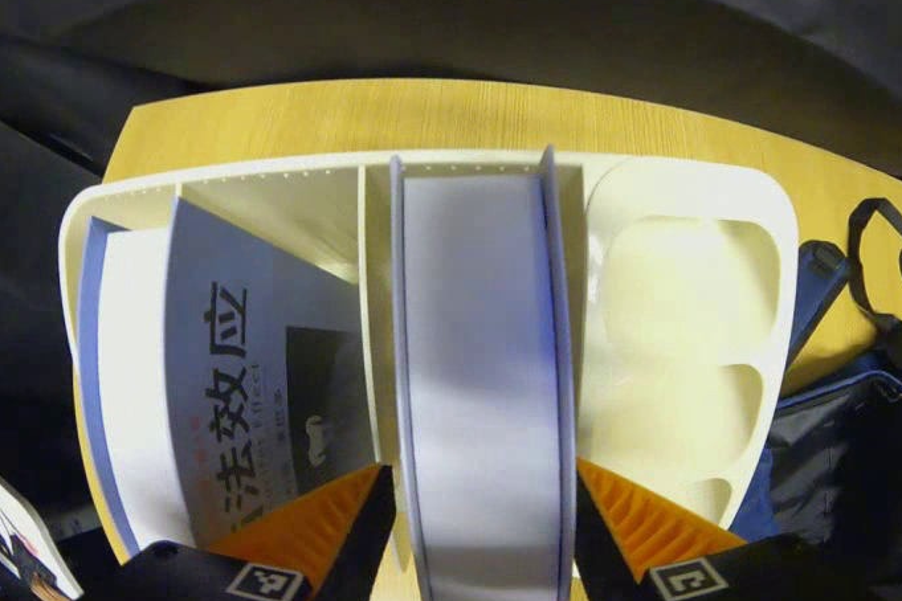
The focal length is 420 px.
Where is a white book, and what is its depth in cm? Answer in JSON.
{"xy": [482, 396], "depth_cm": 10.0}
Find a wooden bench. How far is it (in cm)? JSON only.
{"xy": [433, 110], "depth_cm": 33.0}
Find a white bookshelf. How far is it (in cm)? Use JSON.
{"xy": [697, 211], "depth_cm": 14.2}
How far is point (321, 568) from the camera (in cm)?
7.0
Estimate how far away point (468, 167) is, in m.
0.143
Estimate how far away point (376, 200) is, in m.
0.153
